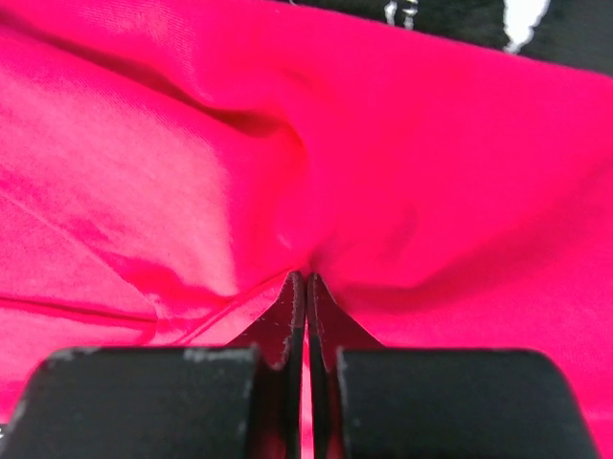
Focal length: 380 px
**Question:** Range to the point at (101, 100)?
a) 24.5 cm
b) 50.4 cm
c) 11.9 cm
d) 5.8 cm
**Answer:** c)

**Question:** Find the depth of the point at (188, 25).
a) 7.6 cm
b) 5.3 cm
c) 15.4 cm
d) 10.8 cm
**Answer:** d)

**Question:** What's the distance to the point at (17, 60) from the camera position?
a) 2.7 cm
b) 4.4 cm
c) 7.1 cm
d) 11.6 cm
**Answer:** d)

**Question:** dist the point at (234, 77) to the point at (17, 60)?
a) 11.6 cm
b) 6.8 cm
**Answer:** b)

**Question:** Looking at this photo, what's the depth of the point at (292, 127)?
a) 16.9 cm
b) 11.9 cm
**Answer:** b)

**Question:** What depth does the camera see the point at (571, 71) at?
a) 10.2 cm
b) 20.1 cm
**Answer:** a)

